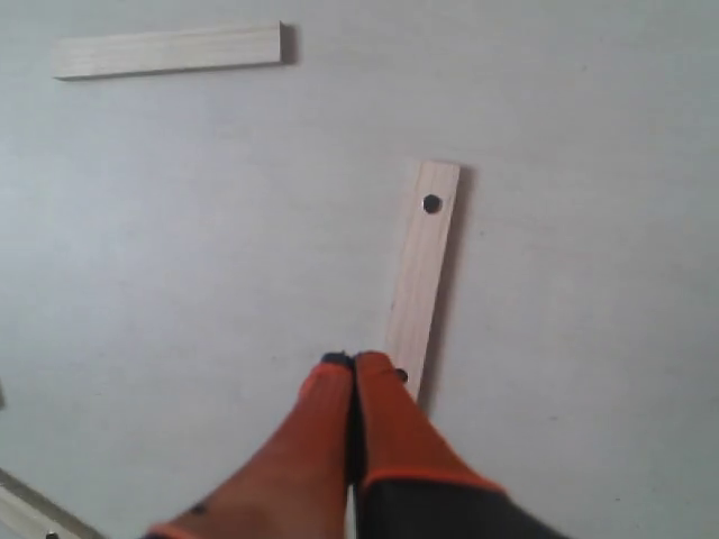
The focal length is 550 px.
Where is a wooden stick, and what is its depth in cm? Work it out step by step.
Position in the image: (433, 199)
Opposite edges: (401, 368), (440, 162)
Span in pixels = √((440 - 401)² + (368 - 162)²) = 210 px
True span ≈ 8.9 cm
Distance = focal length × true span / span in pixels = 550 × 8.9 / 210 = 23.3 cm
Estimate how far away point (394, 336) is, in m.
0.237
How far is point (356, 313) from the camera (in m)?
0.239
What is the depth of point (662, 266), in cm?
21.8
